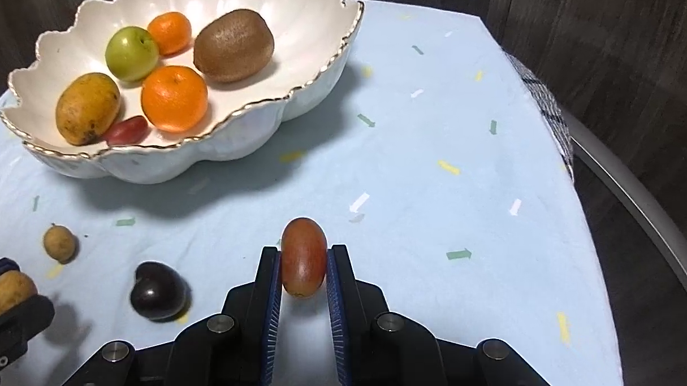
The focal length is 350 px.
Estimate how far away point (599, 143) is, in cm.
27.4
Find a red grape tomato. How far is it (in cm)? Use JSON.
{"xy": [303, 263], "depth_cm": 11.5}
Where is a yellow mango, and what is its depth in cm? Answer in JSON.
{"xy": [87, 108], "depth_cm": 20.8}
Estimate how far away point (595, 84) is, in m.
0.26
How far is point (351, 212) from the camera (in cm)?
18.8
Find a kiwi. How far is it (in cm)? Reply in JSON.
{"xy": [234, 46], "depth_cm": 23.6}
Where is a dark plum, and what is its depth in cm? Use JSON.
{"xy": [158, 290], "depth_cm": 14.1}
